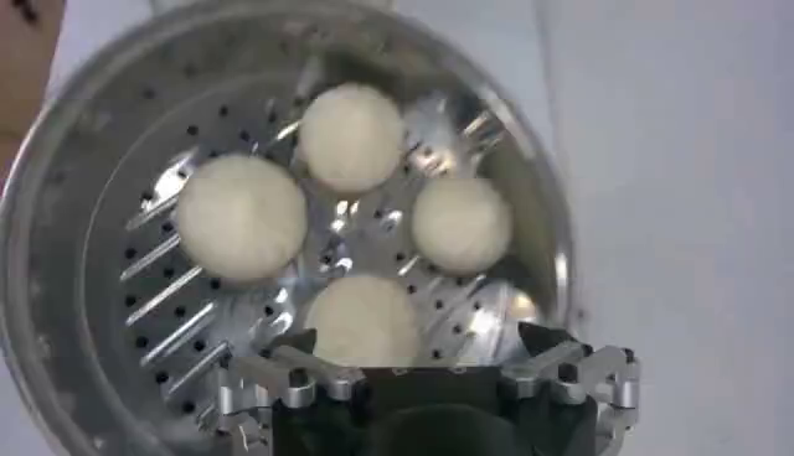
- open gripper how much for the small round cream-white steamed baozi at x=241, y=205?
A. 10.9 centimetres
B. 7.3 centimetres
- B. 7.3 centimetres
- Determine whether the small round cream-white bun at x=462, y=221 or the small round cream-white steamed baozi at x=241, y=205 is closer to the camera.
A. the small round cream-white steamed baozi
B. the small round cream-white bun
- A. the small round cream-white steamed baozi
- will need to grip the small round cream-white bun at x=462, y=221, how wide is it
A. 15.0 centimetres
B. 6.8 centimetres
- B. 6.8 centimetres
